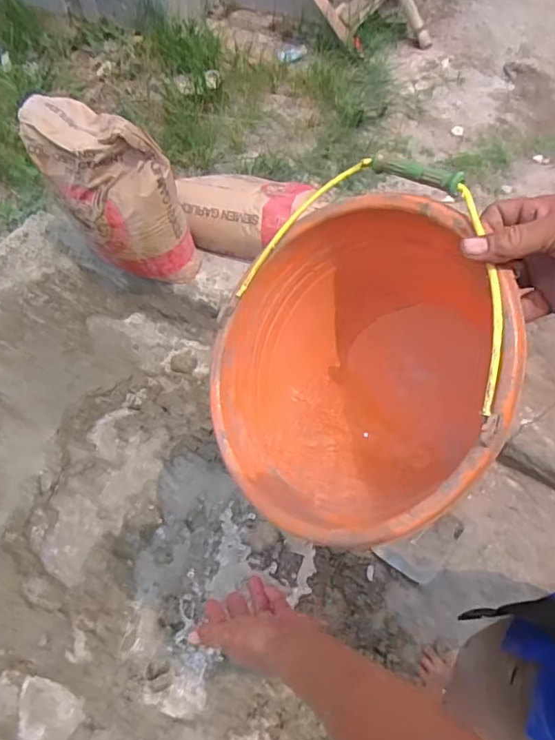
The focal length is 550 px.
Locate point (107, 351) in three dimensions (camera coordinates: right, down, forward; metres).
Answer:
(-0.505, -0.054, 1.634)

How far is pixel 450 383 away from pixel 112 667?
98.6cm

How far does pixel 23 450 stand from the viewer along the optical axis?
138.1 centimetres

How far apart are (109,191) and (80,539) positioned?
841mm

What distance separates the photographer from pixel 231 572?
0.73 m

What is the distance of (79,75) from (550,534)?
2.19 metres

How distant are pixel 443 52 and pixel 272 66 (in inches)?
27.38

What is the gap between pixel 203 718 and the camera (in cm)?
111.1

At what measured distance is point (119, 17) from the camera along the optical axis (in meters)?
2.10

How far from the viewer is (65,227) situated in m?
1.68

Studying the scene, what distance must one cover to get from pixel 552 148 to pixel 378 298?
1.81 metres

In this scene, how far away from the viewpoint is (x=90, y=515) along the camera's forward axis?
4.447 feet

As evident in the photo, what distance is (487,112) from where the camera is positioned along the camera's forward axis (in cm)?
208.5

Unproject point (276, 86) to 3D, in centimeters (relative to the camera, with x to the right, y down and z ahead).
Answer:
(-0.5, -108.7, 210.0)

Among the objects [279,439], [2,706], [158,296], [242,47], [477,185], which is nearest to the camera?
[279,439]

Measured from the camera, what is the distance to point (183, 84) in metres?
2.00

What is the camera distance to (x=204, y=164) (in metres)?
1.90

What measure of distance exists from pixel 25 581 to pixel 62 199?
2.961ft

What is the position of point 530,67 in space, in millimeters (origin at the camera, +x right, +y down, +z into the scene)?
(1012, -1212, 2188)

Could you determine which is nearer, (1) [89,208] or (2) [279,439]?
(2) [279,439]

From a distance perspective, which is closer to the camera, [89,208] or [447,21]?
[89,208]

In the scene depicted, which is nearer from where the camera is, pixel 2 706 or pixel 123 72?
pixel 2 706

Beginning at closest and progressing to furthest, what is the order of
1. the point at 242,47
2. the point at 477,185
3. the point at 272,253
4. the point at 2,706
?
1. the point at 272,253
2. the point at 2,706
3. the point at 477,185
4. the point at 242,47
